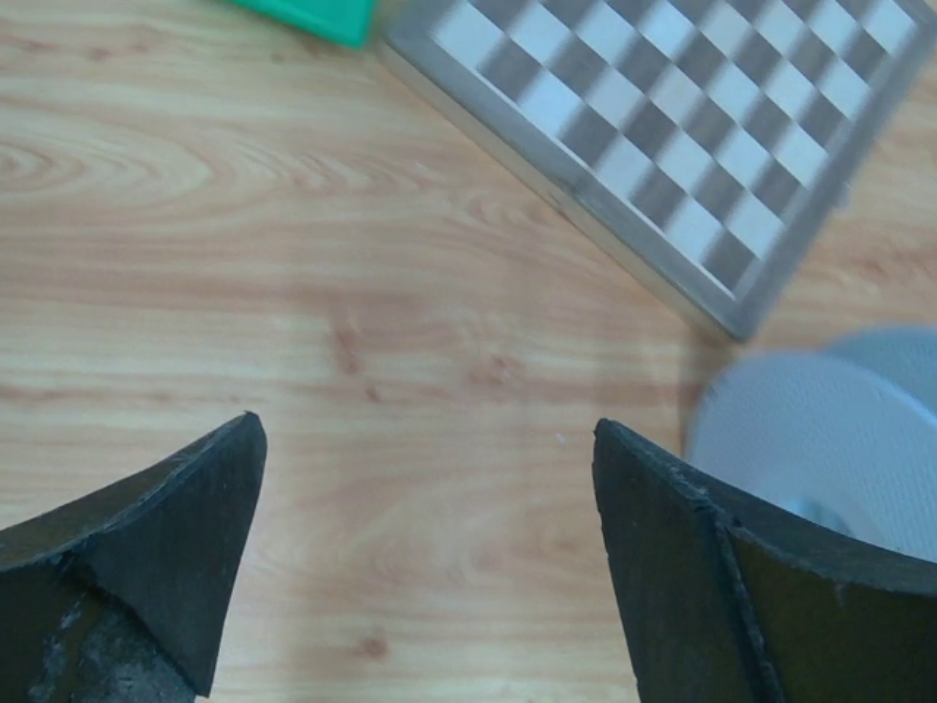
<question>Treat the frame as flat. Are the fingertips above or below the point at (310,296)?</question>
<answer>Below.</answer>
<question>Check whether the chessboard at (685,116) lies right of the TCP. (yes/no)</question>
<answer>Yes.</answer>
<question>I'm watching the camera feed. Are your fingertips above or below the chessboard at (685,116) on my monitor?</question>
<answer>Below.</answer>
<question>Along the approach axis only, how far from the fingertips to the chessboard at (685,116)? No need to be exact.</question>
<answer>283 mm.</answer>
